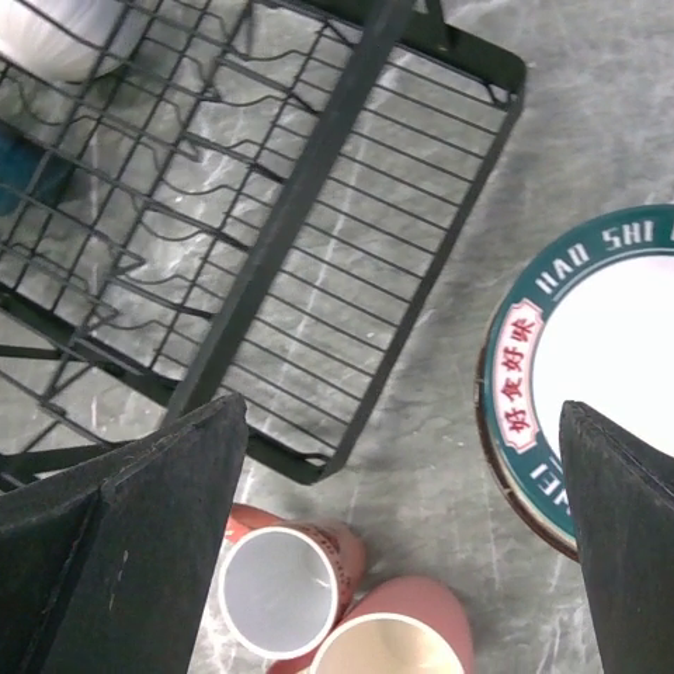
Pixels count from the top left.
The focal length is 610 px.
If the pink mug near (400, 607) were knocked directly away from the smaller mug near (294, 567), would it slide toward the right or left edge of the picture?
right

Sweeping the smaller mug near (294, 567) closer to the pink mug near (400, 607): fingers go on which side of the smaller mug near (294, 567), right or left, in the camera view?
left

